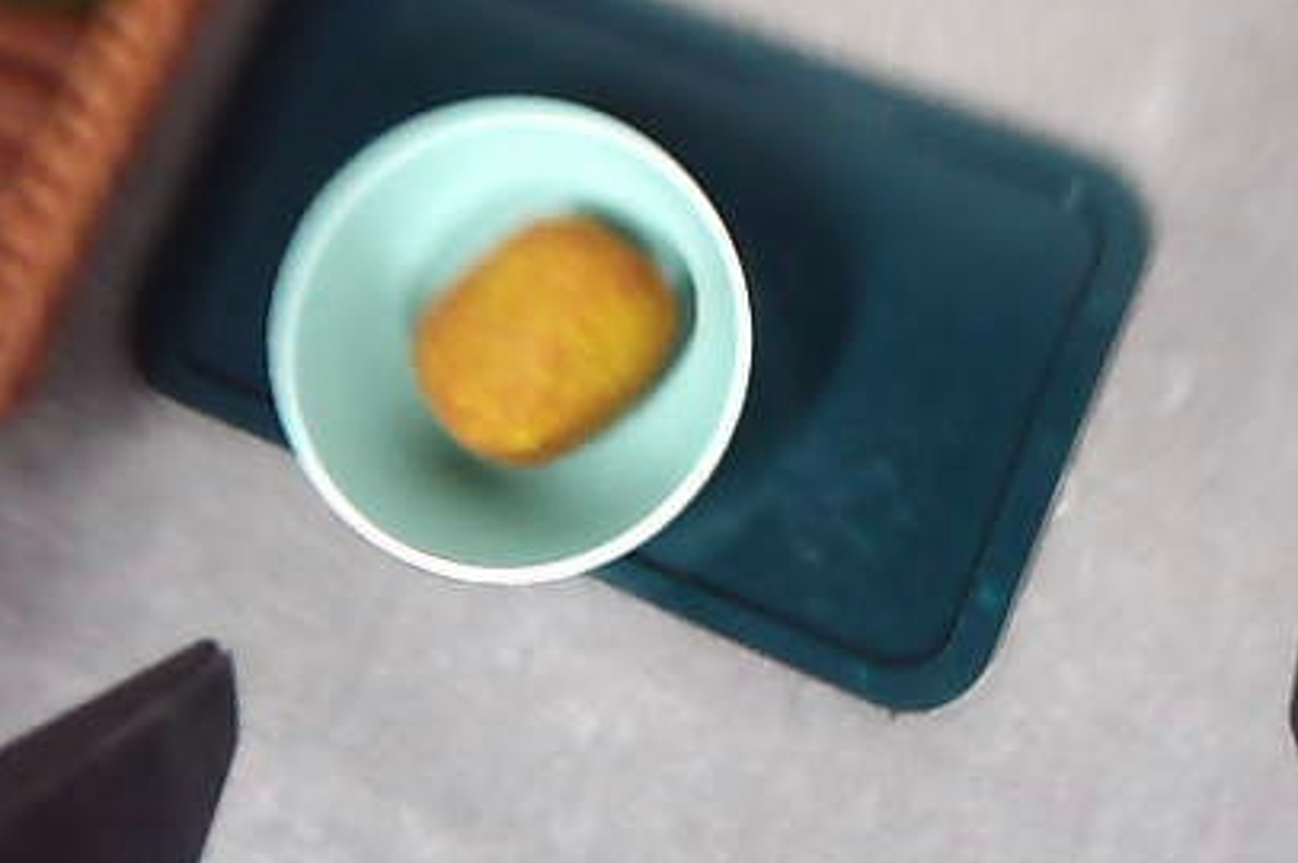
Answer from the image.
I want to know how far the mint-green bowl at pixel 346,413 is from the dark rectangular tray at pixel 960,343. Answer in m. Answer in a sentence.
It's about 0.168 m.
i need the depth for the dark rectangular tray at pixel 960,343
Answer in m. Answer in a sentence.
I'd say 0.405 m.
For a two-finger grasp, how wide is the mint-green bowl at pixel 346,413, in m? Tell me briefly.
The mint-green bowl at pixel 346,413: about 0.122 m.
What gripper opening do I need for the orange-brown fruit at pixel 548,334, in m? Answer in a sentence.
My estimate is 0.070 m.
